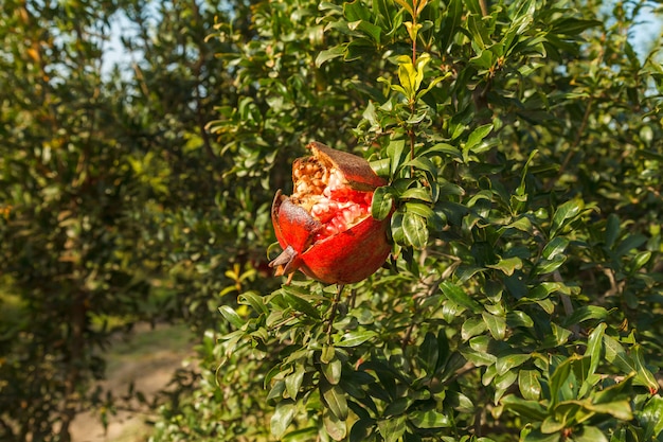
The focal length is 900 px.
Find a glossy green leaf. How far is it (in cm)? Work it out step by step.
Position in the image: (429, 420)
Endpoints: (408, 417), (451, 422)
Span in the image = sqrt((451 - 408)^2 + (422 - 417)^2) = 43 px
True span ≈ 3.1 cm
Depth = focal length * true span / span in the image = 900 * 3.1 / 43 = 64.9 cm
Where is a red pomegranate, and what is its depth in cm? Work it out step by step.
Position in the image: (329, 218)
Endpoints: (326, 146), (332, 283)
Span in the image = sqrt((332 - 326)^2 + (283 - 146)^2) = 137 px
True span ≈ 9.1 cm
Depth = focal length * true span / span in the image = 900 * 9.1 / 137 = 59.8 cm
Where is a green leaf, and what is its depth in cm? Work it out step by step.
Position in the image: (593, 357)
Endpoints: (584, 396), (599, 323)
Span in the image = sqrt((599 - 584)^2 + (396 - 323)^2) = 75 px
True span ≈ 4.6 cm
Depth = focal length * true span / span in the image = 900 * 4.6 / 75 = 55.2 cm
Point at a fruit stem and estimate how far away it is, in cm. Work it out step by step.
Position in the image: (335, 307)
Endpoints: (329, 337), (340, 284)
Span in the image = sqrt((340 - 329)^2 + (337 - 284)^2) = 54 px
True span ≈ 3.9 cm
Depth = focal length * true span / span in the image = 900 * 3.9 / 54 = 65.0 cm
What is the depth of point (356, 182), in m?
0.592
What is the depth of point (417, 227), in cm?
58.2
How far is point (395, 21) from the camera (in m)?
0.641
